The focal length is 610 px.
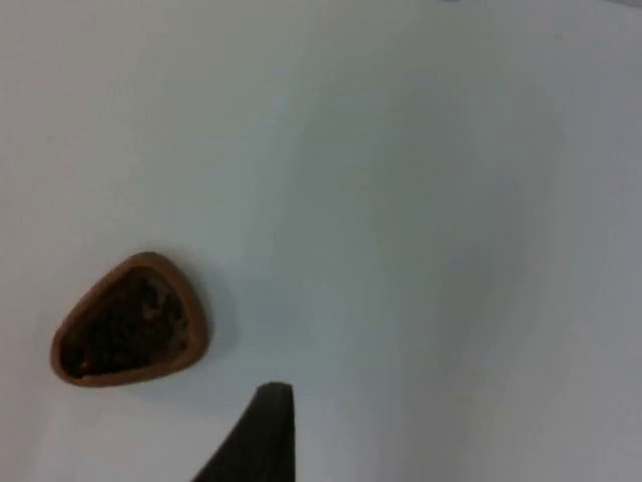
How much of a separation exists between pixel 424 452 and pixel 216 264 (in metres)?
0.176

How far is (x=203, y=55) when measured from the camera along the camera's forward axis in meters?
0.433

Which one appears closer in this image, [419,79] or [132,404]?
[132,404]

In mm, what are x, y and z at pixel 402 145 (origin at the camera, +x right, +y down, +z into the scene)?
(57, -77, 418)

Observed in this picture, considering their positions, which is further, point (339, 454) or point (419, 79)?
point (419, 79)

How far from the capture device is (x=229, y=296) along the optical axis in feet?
1.298

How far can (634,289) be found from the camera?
396 millimetres

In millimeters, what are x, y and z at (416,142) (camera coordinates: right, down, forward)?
(66, -80, 418)

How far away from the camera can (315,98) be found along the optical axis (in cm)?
42.6

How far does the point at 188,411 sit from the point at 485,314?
197 mm

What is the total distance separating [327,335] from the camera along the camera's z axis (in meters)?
0.390

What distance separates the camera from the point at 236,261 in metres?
0.401

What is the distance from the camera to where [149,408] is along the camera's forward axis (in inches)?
15.00

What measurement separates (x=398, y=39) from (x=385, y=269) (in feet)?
0.547

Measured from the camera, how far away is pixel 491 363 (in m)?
0.387

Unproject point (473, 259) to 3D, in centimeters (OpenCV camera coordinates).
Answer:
(10.1, 0.1, 40.1)

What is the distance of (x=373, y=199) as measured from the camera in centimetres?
41.0

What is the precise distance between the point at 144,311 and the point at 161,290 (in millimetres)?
17

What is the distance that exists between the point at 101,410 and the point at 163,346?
60 mm

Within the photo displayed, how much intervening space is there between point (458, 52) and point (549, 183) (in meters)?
0.112

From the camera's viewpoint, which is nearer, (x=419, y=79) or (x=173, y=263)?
(x=173, y=263)
